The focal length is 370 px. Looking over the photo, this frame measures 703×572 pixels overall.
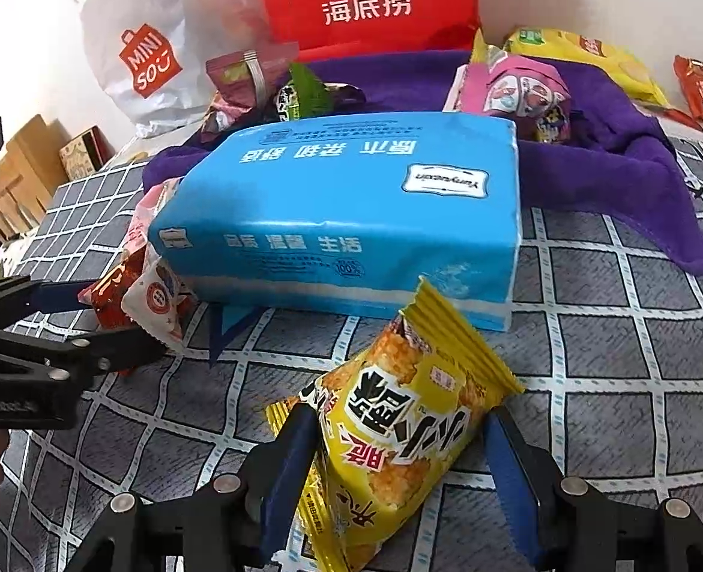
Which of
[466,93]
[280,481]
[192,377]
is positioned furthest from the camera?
[466,93]

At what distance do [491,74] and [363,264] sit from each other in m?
0.15

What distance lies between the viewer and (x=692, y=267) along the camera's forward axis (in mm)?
129

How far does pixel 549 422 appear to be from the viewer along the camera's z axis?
0.359 ft

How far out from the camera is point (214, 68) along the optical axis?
21.2 centimetres

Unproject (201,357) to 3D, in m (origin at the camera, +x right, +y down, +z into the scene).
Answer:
(-0.072, 0.032, 0.163)

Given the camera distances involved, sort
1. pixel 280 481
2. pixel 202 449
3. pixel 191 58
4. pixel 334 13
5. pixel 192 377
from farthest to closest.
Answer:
pixel 191 58 > pixel 334 13 > pixel 192 377 > pixel 202 449 > pixel 280 481

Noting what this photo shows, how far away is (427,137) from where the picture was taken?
134 millimetres

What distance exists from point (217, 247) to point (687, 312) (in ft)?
0.69

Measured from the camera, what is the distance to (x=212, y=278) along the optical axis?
16.3 cm

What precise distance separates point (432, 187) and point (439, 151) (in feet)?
0.07

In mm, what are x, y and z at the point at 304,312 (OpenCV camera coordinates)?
(-21, 11, 165)

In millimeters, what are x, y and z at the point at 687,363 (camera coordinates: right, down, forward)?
(137, 29, 103)

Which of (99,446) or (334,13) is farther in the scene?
(334,13)

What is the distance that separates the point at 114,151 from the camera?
0.70 m

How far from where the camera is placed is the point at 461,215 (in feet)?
0.35

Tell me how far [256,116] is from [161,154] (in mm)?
79

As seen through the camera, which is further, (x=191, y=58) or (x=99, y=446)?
(x=191, y=58)

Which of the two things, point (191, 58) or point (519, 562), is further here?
point (191, 58)

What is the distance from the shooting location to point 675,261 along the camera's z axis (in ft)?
0.45

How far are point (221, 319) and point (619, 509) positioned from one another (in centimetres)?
17.5

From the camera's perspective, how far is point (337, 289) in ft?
0.47
